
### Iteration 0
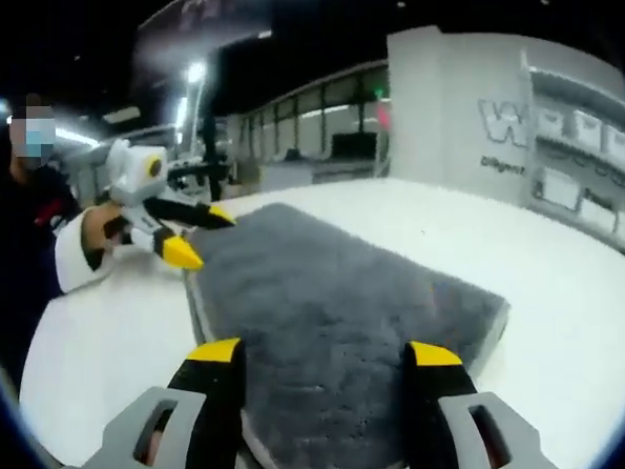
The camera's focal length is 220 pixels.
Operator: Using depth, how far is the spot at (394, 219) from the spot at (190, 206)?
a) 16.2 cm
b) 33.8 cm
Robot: b) 33.8 cm
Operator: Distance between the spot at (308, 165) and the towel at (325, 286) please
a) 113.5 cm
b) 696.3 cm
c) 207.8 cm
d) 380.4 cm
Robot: c) 207.8 cm
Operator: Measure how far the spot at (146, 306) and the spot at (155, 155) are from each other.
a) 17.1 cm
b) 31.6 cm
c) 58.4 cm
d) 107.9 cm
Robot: a) 17.1 cm
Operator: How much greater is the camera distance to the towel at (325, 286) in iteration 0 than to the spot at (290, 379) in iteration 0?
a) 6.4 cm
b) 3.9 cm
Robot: a) 6.4 cm

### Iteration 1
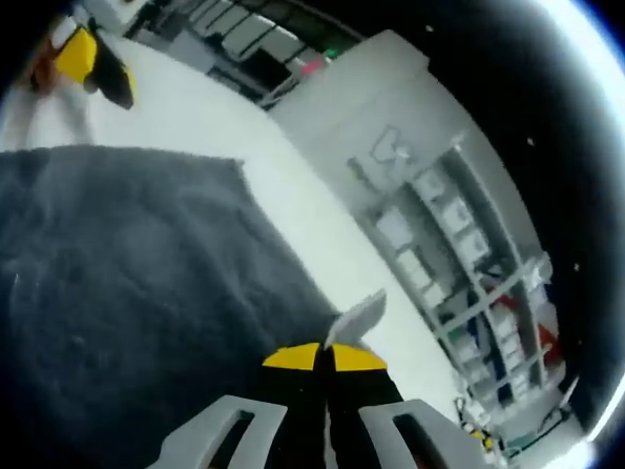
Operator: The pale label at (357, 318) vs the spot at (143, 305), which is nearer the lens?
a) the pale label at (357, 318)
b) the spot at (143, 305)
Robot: b) the spot at (143, 305)
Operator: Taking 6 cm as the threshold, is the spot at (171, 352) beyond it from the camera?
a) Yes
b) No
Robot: a) Yes
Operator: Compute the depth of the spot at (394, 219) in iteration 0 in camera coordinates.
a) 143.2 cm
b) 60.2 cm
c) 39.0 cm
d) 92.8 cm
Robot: c) 39.0 cm

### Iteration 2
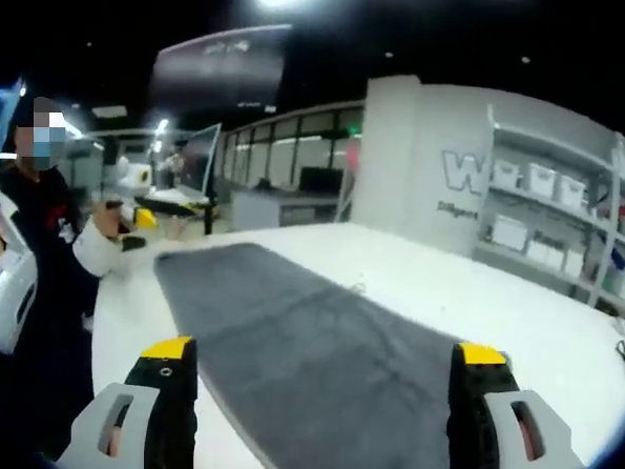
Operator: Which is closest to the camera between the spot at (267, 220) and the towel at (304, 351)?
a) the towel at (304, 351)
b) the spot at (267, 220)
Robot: a) the towel at (304, 351)
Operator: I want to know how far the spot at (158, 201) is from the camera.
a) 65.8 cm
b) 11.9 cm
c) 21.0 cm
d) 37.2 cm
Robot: d) 37.2 cm
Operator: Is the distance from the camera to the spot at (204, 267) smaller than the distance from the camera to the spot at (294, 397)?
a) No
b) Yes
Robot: a) No
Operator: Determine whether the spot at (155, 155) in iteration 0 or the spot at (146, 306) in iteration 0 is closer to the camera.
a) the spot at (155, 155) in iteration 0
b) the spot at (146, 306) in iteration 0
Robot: b) the spot at (146, 306) in iteration 0
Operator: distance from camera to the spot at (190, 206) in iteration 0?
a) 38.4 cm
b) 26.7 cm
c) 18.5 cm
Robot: b) 26.7 cm
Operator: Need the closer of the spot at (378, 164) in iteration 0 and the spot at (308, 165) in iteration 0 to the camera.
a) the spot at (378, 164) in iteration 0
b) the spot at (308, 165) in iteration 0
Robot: b) the spot at (308, 165) in iteration 0
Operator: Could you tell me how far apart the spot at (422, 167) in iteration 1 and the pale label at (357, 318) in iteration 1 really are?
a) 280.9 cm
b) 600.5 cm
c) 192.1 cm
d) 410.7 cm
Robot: c) 192.1 cm
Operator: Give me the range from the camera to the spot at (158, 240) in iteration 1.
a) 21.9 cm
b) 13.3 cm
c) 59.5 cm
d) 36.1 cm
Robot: b) 13.3 cm
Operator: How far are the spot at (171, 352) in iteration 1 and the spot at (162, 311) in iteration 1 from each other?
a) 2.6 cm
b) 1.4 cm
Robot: a) 2.6 cm
